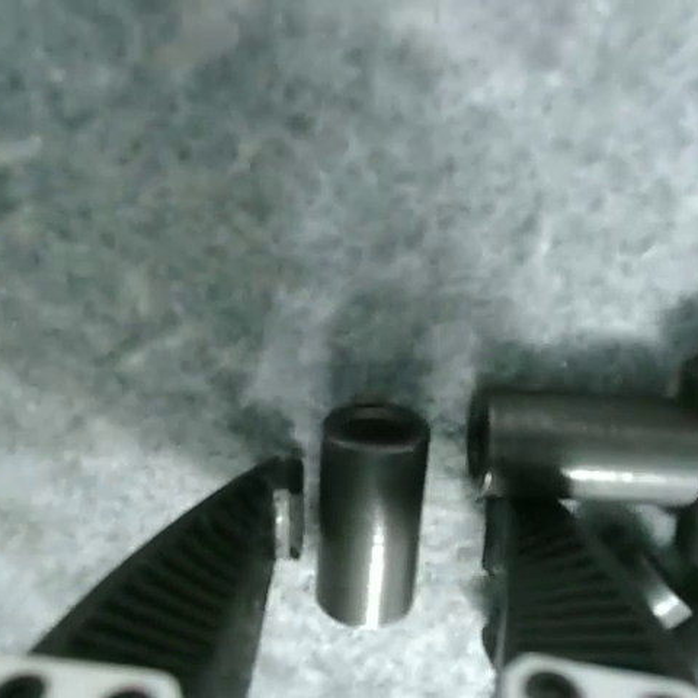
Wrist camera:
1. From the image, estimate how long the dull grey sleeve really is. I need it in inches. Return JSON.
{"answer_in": 1.6}
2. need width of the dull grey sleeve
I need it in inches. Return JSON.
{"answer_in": 0.7}
